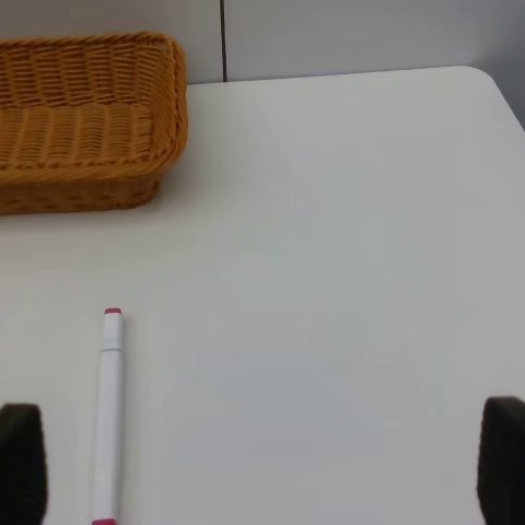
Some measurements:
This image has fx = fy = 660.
**What's the camera depth reading for the marker @ (107,416) (mm)?**
407 mm

**Does reaching the marker @ (107,416) mean moving the hand left or right?**
left

